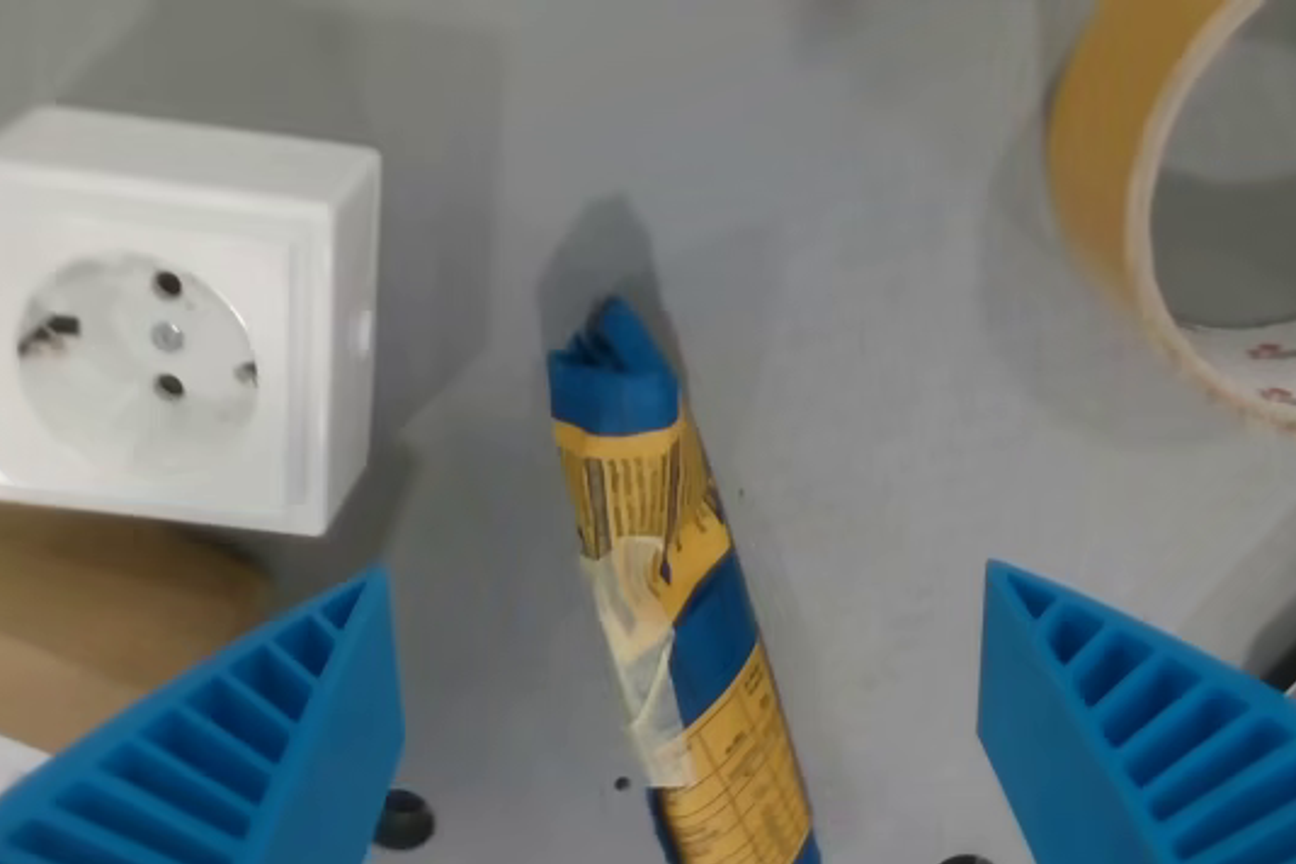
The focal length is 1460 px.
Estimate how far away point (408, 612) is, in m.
0.33
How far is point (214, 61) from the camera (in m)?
0.27
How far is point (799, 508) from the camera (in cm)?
31.7
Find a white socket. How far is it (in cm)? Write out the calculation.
Location: (168, 280)
Endpoints: (141, 512), (179, 126)
Apparent size = sqrt((179 - 141)^2 + (512 - 126)^2) = 388 px
Actual size ≈ 7.1 cm
Distance from the camera = focal length * actual size / apparent size = 1460 * 7.1 / 388 = 26.7 cm
